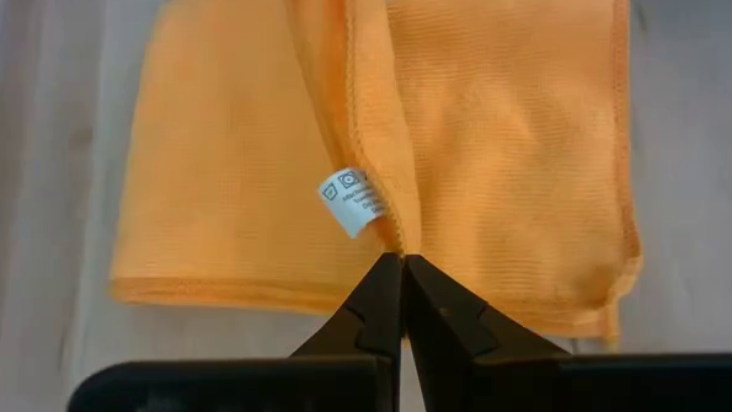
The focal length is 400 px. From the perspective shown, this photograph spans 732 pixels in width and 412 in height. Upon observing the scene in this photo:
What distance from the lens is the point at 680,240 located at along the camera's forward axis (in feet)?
0.494

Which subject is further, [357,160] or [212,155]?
[212,155]

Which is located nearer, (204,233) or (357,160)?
(357,160)

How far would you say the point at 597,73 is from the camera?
165 millimetres

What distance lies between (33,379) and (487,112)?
247 millimetres

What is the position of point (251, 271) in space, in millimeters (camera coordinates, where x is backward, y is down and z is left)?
(-172, 28, 49)

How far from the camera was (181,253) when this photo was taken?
0.175 m

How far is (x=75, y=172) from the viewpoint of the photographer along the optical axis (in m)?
0.217

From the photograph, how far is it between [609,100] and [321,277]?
14.0 centimetres

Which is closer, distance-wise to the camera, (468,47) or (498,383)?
(498,383)

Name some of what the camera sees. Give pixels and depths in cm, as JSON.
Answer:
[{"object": "white label", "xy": [354, 203], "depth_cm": 12.2}]

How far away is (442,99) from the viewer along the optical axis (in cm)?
17.3

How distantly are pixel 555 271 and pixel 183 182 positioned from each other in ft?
0.538

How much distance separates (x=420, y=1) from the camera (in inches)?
6.88

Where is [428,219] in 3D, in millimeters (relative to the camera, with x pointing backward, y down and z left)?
(-159, 5, -25)

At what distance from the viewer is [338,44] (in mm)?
135

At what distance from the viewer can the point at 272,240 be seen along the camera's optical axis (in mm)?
173

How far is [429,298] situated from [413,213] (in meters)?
0.054
